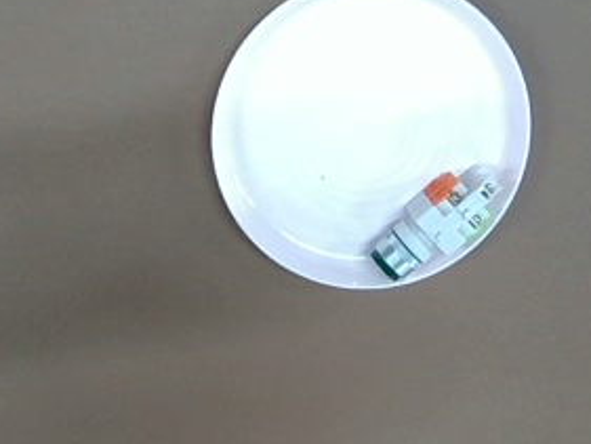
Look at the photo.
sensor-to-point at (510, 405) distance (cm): 54.8
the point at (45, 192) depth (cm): 49.9
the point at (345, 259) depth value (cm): 51.0
